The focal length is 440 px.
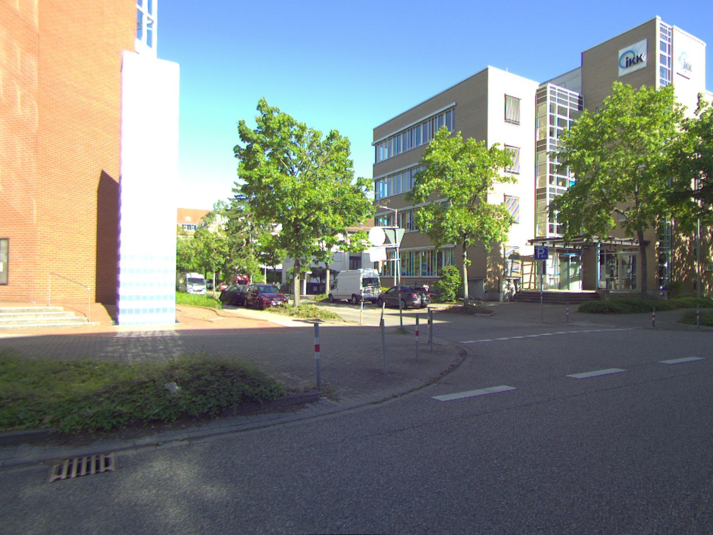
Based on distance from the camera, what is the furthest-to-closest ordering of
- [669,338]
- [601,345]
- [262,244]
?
[262,244] → [669,338] → [601,345]

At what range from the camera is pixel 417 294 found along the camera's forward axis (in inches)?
1079

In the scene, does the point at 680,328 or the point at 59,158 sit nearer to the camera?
the point at 680,328

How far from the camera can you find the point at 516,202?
1357 inches

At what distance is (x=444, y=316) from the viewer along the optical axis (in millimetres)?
19235

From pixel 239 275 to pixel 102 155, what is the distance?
44.5 m

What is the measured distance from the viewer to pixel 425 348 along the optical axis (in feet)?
31.9

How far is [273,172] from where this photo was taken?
17407 millimetres

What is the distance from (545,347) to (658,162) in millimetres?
12785

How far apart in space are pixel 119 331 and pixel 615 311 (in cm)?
2015

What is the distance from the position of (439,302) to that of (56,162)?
2148 centimetres

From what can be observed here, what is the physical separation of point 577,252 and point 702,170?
15706mm

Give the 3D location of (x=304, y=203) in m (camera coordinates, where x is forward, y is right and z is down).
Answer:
(20.39, -2.45, -2.83)

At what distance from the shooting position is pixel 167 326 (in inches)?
484

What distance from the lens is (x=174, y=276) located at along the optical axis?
14759 millimetres

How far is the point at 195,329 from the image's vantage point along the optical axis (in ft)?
39.5

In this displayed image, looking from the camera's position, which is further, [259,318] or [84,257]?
[84,257]

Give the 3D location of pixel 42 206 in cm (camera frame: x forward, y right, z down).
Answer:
(1590, -1154, -216)

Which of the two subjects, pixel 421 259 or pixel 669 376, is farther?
pixel 421 259

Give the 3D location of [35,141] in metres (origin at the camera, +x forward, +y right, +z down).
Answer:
(15.68, -11.61, -4.37)

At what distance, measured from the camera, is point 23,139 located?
15.7 meters

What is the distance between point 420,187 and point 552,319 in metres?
9.01

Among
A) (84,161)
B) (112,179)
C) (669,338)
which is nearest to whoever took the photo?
(669,338)
